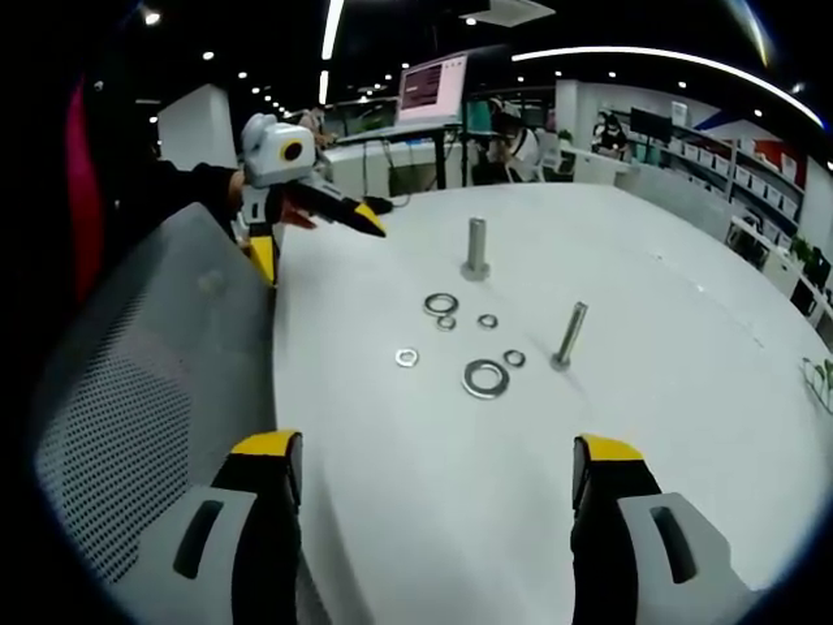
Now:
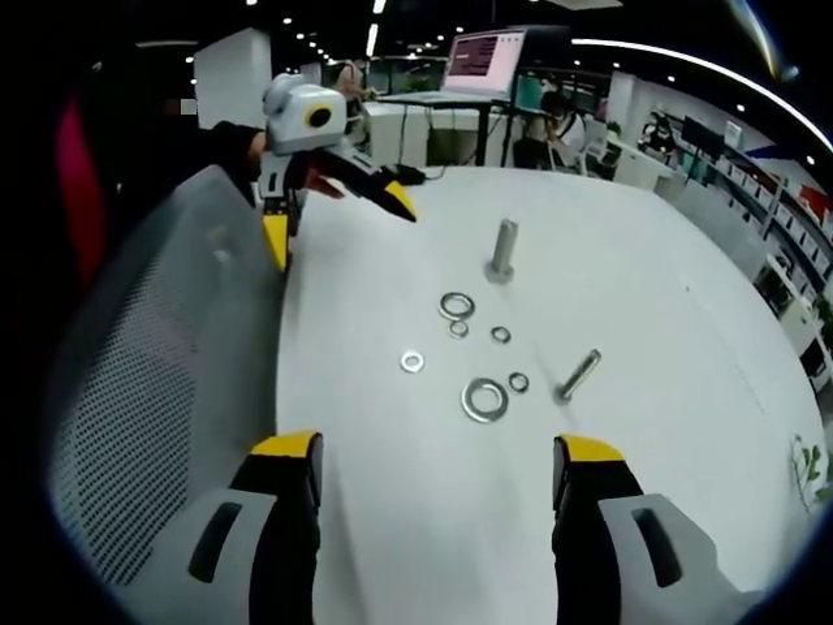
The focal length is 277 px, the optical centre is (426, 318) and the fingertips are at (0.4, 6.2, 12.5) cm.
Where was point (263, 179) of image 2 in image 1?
[246, 208]
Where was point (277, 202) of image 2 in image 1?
[261, 226]
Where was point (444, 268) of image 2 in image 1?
[422, 274]
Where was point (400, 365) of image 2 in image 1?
[394, 361]
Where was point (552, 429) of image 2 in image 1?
[557, 396]
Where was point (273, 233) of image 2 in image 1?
[260, 251]
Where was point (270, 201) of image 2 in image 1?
[254, 226]
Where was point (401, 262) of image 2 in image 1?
[381, 275]
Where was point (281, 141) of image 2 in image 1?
[260, 174]
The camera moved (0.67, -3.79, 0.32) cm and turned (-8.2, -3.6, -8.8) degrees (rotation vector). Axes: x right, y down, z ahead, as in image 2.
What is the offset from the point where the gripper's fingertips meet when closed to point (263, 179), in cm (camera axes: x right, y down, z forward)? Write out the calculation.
In image 1: (246, 208)
Lens distortion: too large to triangulate
Depth by eye: about 19.8 cm
Right of the camera: about -14.9 cm
Down from the camera: about -12.8 cm
From the fingertips = (right, down, depth) - fingertips = (-14.9, -12.8, 19.8) - (0.4, 6.2, 12.5) = (-15.3, -19.0, 7.3) cm
Would the fingertips close on that exact spot? no
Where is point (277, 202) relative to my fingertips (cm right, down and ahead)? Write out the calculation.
In image 1: (261, 226)
Lens distortion: too large to triangulate
Depth by eye: about 20.1 cm
Right of the camera: about -13.0 cm
Down from the camera: about -10.1 cm
From the fingertips = (right, down, depth) - fingertips = (-13.0, -10.1, 20.1) - (0.4, 6.2, 12.5) = (-13.4, -16.3, 7.6) cm
Would the fingertips close on that exact spot? no
